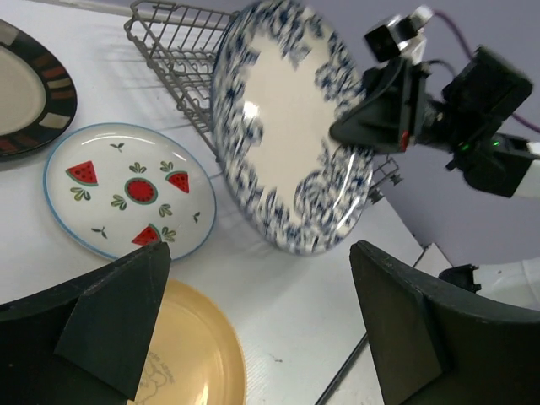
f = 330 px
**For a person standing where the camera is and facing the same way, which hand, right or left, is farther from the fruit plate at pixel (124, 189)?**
Right.

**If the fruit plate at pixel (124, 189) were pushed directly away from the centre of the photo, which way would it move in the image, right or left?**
Left.

